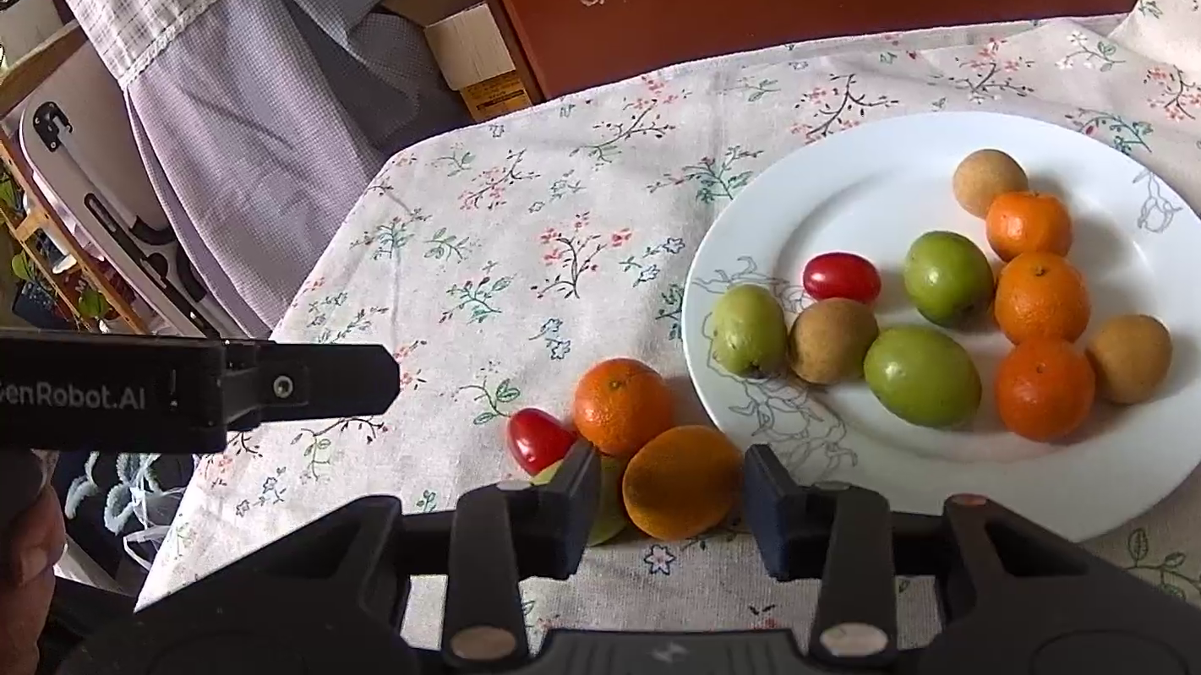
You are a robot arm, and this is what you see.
The distance between the lens and the brown kiwi at x=833, y=334 is 0.18 m.
In this image, the depth of the orange at x=1045, y=381 is roughly 0.15 m.
As the crow flies, the brown kiwi at x=833, y=334 to the brown fruit at x=1133, y=350 is 0.09 m.
In camera coordinates, the white plate has a depth of 0.25 m.
